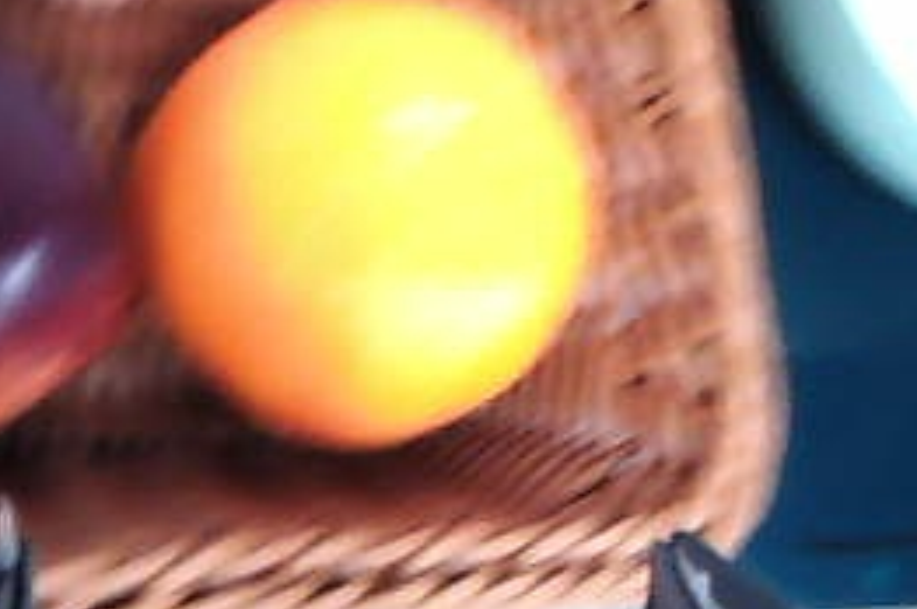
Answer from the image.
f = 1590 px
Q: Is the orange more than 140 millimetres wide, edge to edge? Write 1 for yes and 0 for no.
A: 0
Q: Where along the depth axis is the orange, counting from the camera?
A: 249 millimetres
